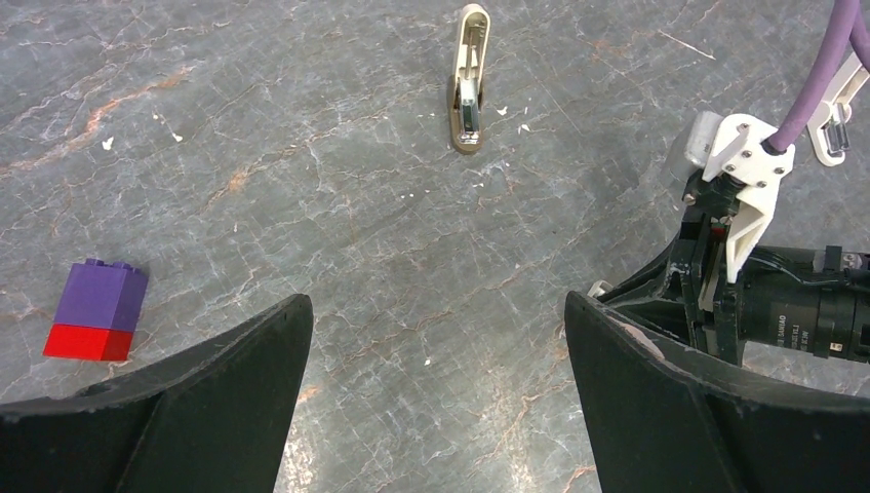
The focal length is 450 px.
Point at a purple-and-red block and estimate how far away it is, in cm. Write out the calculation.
Location: (97, 312)
Edges: (83, 359), (112, 263)
Apparent size = √((112 - 83)² + (359 - 263)²) = 100 px
True size ≈ 5.9 cm
Distance from the camera = focal length · true size / apparent size = 450 · 5.9 / 100 = 26.6 cm
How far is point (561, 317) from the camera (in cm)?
36.0
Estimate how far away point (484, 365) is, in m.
0.339
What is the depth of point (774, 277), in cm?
23.4
